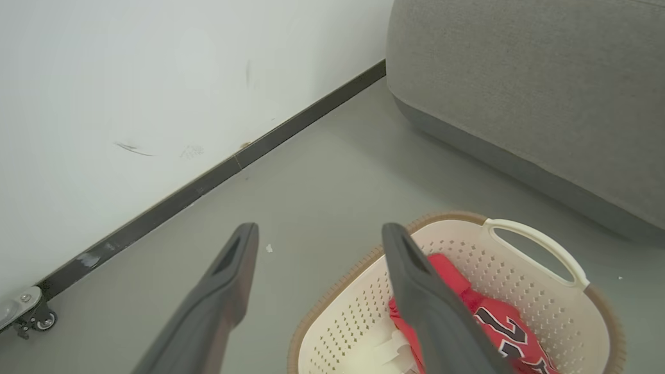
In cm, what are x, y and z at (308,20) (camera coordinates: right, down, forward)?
(-4.9, -34.1, 63.5)

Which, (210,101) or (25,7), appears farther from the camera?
(210,101)

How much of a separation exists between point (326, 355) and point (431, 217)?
0.203m

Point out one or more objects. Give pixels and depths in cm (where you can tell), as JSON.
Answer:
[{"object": "cream basket", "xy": [584, 325], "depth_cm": 30.2}, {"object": "red jersey", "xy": [494, 328]}, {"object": "black skirting strip", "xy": [186, 197], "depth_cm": 65.6}, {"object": "grey seat", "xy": [558, 68], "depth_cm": 35.8}, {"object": "caster", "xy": [38, 318], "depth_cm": 50.2}]

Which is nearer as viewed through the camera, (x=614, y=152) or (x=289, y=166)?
(x=614, y=152)

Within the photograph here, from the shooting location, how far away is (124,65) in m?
0.471

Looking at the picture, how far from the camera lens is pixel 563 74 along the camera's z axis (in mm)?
357

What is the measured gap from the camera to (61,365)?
0.476m

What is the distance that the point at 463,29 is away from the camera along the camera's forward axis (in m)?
0.426

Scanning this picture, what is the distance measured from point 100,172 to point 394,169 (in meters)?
0.541

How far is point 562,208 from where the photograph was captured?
1.713 ft

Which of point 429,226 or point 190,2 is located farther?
point 190,2

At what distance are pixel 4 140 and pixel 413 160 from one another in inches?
26.79

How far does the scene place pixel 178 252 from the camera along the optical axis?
590 mm

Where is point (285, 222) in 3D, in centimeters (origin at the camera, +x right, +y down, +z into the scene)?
(-9.0, 6.8, 59.6)

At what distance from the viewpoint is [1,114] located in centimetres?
39.9

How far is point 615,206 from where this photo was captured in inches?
15.75

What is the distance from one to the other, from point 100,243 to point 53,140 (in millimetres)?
222
